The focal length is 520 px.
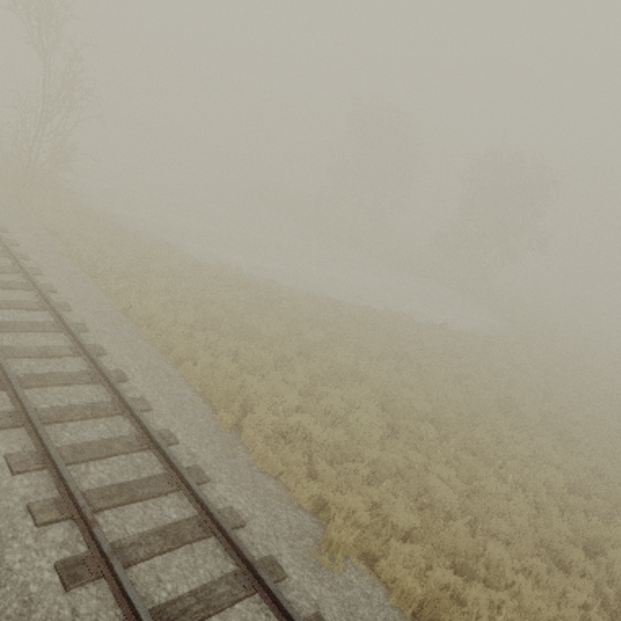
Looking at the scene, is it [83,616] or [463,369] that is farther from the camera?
[463,369]

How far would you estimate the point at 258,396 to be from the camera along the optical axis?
12276 millimetres

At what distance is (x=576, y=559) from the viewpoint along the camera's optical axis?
1060 cm

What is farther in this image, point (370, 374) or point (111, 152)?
point (111, 152)

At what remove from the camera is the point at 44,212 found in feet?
62.5

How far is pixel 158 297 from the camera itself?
50.9 ft

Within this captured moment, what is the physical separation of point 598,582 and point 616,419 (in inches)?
509

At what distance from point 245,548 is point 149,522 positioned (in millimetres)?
1351

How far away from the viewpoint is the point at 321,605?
282 inches

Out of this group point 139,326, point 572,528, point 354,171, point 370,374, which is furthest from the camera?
point 354,171

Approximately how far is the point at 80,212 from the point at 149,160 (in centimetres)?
2606

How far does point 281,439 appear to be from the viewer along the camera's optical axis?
37.3ft

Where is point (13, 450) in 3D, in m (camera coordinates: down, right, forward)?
(1.92, -4.10, 7.83)

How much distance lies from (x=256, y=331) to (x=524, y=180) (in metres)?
30.7

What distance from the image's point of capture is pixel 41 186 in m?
21.9

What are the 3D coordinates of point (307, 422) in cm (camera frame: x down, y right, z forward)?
(240, -2, 1160)

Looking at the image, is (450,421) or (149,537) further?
(450,421)

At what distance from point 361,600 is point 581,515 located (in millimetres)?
6828

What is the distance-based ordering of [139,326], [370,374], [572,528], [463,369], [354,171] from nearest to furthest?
[572,528] < [139,326] < [370,374] < [463,369] < [354,171]

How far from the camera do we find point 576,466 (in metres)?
15.4
